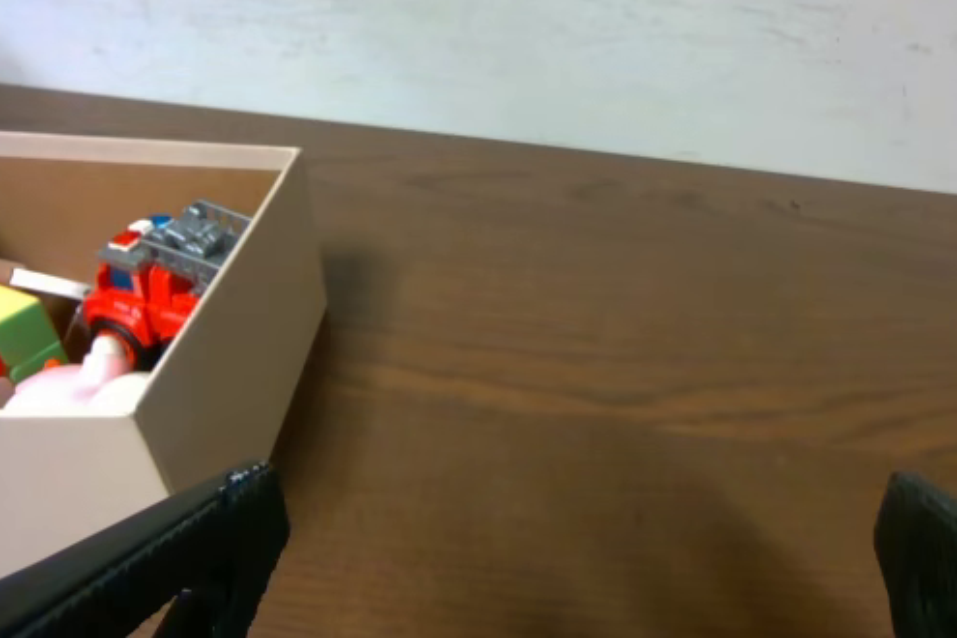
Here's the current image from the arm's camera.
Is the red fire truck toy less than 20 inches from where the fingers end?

Yes.

